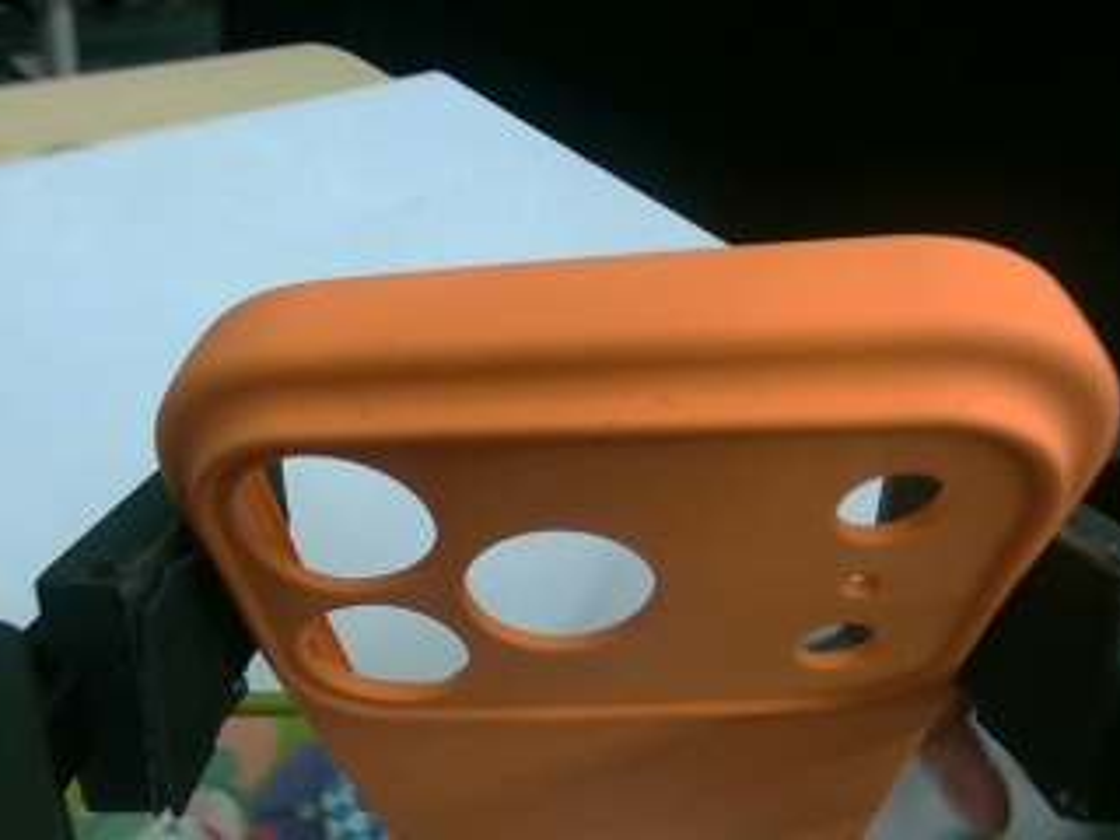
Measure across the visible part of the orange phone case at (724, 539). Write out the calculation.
Physical size ≈ 7.0 cm
Opposite edges: (204, 539), (1048, 539)
Size in the image = 1048 − 204 = 844 px
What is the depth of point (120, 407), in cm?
24.6
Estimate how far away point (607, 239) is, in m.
0.420
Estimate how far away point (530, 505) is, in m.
0.061
